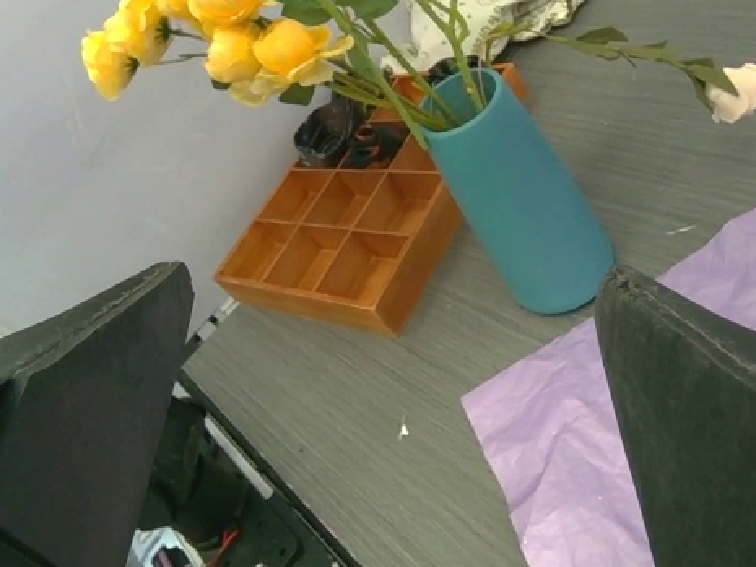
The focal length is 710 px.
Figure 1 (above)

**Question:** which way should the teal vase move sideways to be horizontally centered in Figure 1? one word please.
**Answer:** left

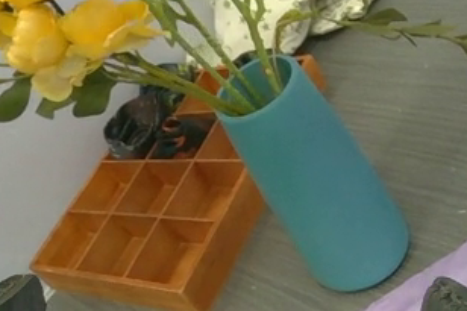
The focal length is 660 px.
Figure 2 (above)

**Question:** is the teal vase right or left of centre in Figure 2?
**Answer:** right

